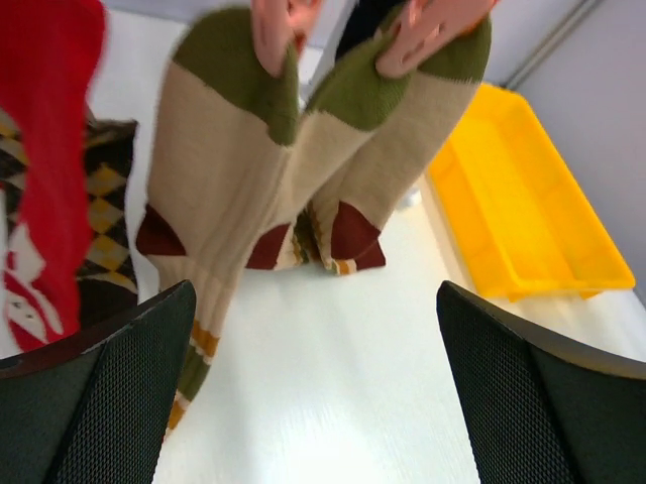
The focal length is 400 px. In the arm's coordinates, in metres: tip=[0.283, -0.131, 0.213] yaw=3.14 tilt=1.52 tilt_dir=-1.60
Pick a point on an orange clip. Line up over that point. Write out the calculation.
Orange clip: at (281, 22)
Where the gripper would land: (215, 411)
Error right in the picture ≈ -0.038 m (measured in the arm's xy plane; from this camera angle, the point appears right of the landing spot)
Error up in the picture ≈ 0.054 m
Picture right, in the arm's axes = (cos(yaw), sin(yaw)) = (cos(3.14), sin(3.14)) = (-1.000, 0.002)
Picture up, in the arm's axes = (-sin(yaw), cos(yaw)) = (-0.002, -1.000)
Move = error right · picture right + error up · picture up = -0.038 · (-1.000, 0.002) + 0.054 · (-0.002, -1.000) = (0.038, -0.054) m
Goal = tip + move = (0.283, -0.131) + (0.038, -0.054) = (0.321, -0.185) m
Length of the move = √(0.038² + (-0.054)²) = 0.066 m
Lined up to begin with (within 0.02 m)? 0.066 ≥ 0.02, so no
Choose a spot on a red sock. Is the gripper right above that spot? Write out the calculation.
Red sock: at (50, 39)
Where the gripper would land: (215, 411)
Error right in the picture ≈ -0.106 m
Error up in the picture ≈ 0.060 m
Picture right, in the arm's axes = (cos(yaw), sin(yaw)) = (cos(3.14), sin(3.14)) = (-1.000, 0.002)
Picture up, in the arm's axes = (-sin(yaw), cos(yaw)) = (-0.002, -1.000)
Move = error right · picture right + error up · picture up = -0.106 · (-1.000, 0.002) + 0.060 · (-0.002, -1.000) = (0.106, -0.060) m
Goal = tip + move = (0.283, -0.131) + (0.106, -0.060) = (0.389, -0.191) m
Length of the move = √(0.106² + (-0.060)²) = 0.122 m
Lined up (within 0.02 m)? 0.122 ≥ 0.02, so no
